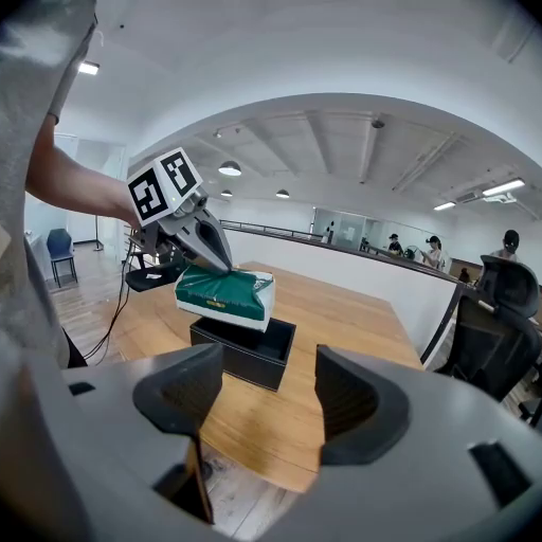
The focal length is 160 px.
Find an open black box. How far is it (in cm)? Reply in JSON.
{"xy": [241, 350], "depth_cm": 27.5}
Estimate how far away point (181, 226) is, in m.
0.202
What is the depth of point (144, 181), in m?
0.145
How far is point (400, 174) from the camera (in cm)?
393.9
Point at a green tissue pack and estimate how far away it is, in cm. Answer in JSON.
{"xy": [220, 293], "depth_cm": 22.7}
